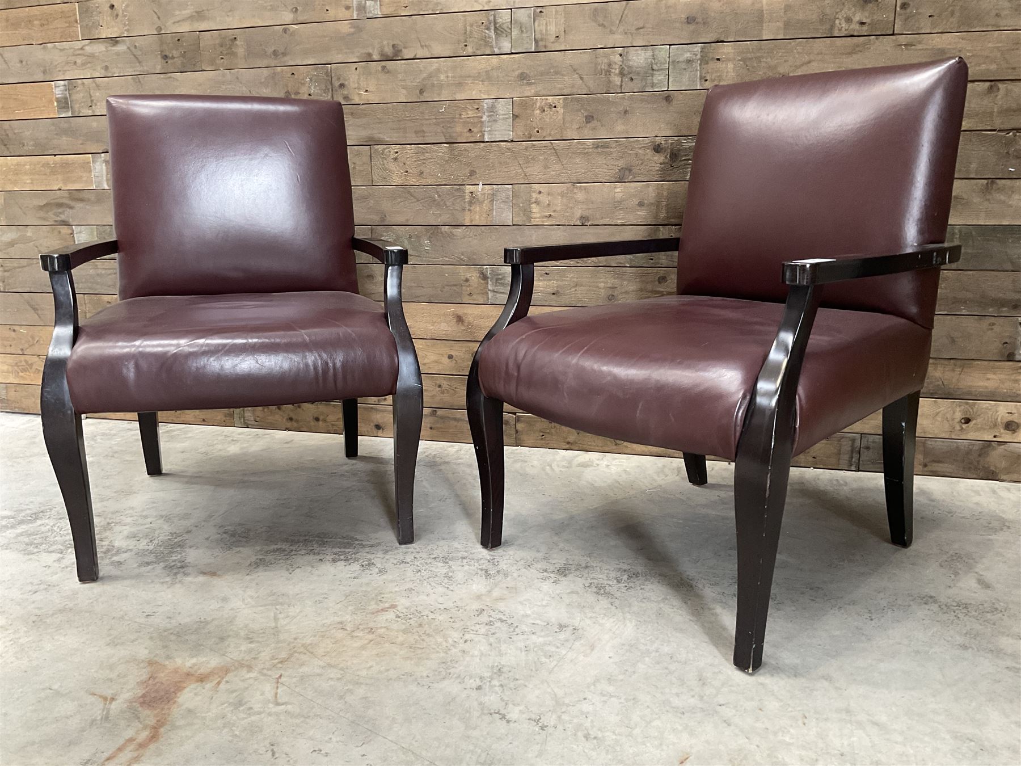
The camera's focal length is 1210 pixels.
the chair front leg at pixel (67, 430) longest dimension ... 1.8 feet
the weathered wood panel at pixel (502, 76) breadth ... 0.3 feet
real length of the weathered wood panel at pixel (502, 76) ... 2.6 feet
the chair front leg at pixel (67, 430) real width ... 0.2 feet
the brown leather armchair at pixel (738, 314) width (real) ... 1.9 feet
